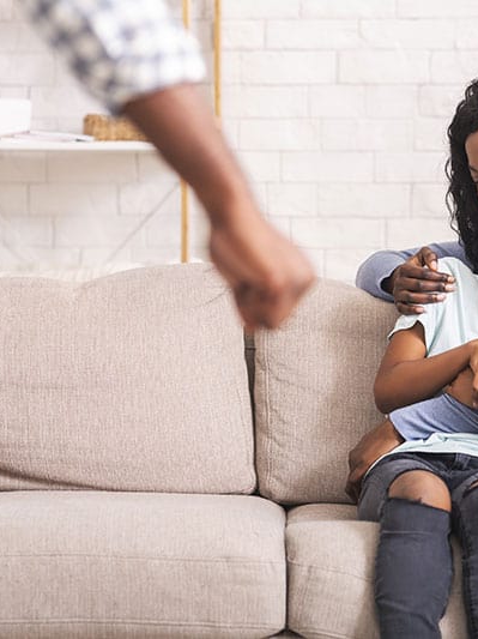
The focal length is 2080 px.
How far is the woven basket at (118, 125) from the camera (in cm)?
480.2
